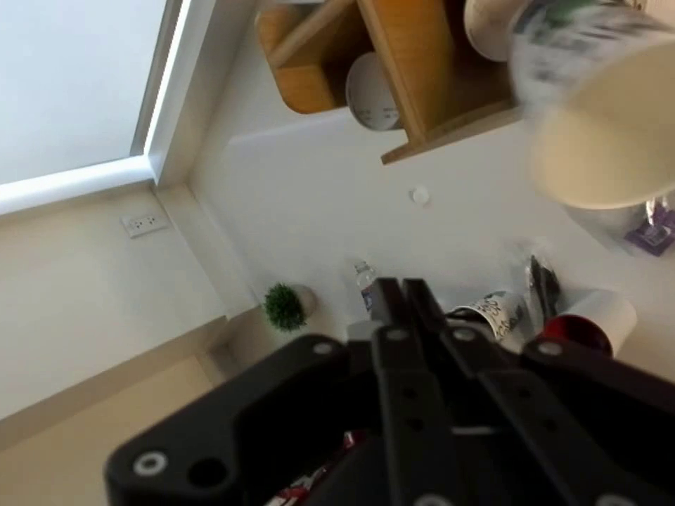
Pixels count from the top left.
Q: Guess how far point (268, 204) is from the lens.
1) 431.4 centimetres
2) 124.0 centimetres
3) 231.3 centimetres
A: 2
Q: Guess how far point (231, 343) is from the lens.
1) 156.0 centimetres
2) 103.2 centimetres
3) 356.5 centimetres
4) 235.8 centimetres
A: 1
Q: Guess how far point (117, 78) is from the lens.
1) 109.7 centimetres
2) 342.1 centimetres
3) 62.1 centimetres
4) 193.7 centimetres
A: 1
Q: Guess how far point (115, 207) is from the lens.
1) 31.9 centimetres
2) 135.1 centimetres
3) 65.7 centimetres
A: 2
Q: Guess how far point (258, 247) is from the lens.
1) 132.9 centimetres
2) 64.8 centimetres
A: 1
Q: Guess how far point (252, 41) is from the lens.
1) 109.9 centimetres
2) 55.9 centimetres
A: 1
